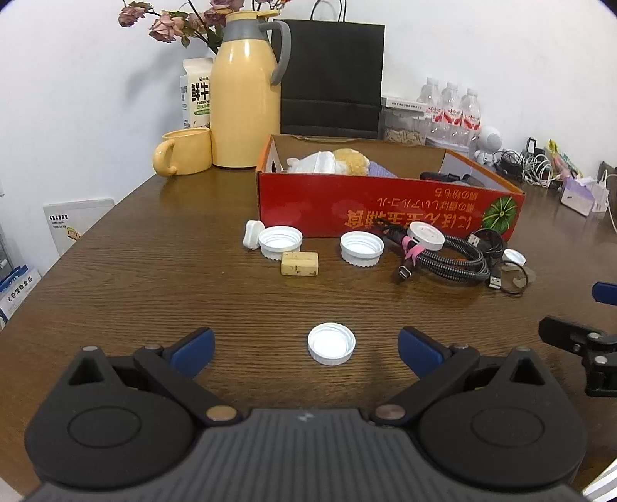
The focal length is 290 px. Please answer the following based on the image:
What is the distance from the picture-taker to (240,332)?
191mm

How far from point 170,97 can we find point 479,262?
2.662 ft

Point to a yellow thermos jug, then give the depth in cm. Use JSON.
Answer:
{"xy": [244, 104], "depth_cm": 44.8}

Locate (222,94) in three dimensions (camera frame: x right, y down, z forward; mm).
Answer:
(-150, -290, 439)

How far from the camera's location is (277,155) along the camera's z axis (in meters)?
0.444

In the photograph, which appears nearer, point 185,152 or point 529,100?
point 185,152

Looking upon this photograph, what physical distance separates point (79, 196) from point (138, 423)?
1.107 metres

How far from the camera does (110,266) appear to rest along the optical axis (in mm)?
246

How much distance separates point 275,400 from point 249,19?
56.3 cm

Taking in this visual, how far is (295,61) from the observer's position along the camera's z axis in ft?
1.738

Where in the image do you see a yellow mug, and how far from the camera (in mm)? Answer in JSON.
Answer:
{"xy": [185, 153], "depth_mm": 464}

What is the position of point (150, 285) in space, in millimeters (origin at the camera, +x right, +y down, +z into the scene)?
(-137, 25, 226)

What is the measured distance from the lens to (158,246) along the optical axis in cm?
28.1

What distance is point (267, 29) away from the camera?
0.394 m

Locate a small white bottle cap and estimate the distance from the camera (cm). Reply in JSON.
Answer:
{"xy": [331, 343], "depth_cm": 17.6}

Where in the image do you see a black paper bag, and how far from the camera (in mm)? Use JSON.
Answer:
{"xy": [331, 77], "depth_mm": 547}

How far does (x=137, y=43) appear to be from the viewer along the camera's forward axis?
1.771 feet

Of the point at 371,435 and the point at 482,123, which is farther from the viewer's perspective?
the point at 482,123

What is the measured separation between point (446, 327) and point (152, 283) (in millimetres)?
248

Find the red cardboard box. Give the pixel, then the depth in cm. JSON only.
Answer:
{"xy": [385, 208], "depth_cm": 28.2}

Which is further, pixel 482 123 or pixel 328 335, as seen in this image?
pixel 482 123

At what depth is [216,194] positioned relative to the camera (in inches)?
15.87

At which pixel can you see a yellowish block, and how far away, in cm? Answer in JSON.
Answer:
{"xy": [300, 263], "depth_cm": 24.1}
